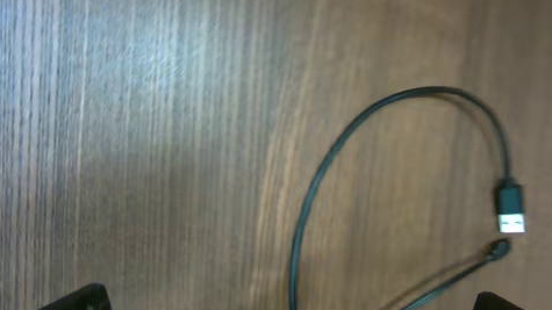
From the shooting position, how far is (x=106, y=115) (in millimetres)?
152

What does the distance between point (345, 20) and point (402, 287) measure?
0.476ft

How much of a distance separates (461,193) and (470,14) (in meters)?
0.101

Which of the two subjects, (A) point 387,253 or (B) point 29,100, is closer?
(B) point 29,100

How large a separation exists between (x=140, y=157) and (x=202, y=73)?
0.043 meters

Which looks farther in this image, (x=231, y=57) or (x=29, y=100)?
(x=231, y=57)

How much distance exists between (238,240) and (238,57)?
0.082 m

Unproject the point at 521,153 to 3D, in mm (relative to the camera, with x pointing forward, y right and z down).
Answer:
(228, 154, -1)

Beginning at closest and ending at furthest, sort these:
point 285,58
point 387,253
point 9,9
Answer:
point 9,9 → point 285,58 → point 387,253

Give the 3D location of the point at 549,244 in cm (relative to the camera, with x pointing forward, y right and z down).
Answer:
(24.2, 18.6, 6.1)

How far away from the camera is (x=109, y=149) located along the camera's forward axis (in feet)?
0.501

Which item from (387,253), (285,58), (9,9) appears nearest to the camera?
(9,9)

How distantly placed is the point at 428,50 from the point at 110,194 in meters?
0.171

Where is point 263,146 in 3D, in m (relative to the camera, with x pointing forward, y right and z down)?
(0.173, -0.006, -0.004)

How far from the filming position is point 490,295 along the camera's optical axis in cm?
8.5

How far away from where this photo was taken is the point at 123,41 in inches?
6.01

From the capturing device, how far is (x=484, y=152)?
218 mm

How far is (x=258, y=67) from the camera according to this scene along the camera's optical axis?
17.1 cm

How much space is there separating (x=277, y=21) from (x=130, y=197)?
0.326 ft

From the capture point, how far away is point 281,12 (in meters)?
0.173

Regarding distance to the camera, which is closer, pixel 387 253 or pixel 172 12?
pixel 172 12

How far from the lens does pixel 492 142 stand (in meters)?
0.220

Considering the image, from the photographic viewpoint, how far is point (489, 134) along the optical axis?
0.717 ft
